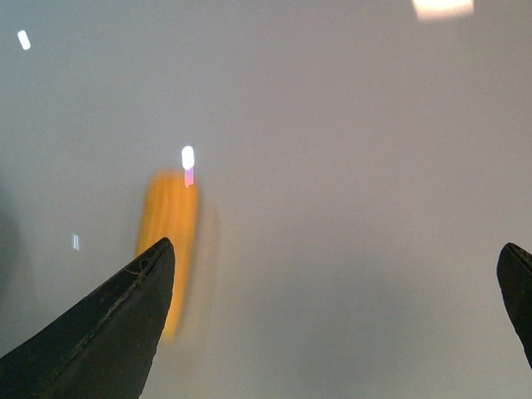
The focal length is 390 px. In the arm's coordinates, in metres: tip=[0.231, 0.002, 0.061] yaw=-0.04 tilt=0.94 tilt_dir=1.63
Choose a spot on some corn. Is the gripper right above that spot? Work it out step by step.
Corn: at (168, 221)
Spot straight below the gripper: (348, 310)
Gap right in the image ≈ -0.142 m
Gap up in the image ≈ 0.063 m
Image right, in the arm's axes = (cos(yaw), sin(yaw)) = (cos(-0.04), sin(-0.04)) = (0.999, -0.040)
Image up, in the arm's axes = (-sin(yaw), cos(yaw)) = (0.040, 0.999)
Move = gap right × image right + gap up × image up = -0.142 × (0.999, -0.040) + 0.063 × (0.040, 0.999) = (-0.139, 0.069) m
Target = tip + move = (0.231, 0.002) + (-0.139, 0.069) = (0.092, 0.071) m
Distance to move = √((-0.139)² + 0.069²) = 0.155 m
Lined up (within 0.02 m)? 0.155 ≥ 0.02, so no
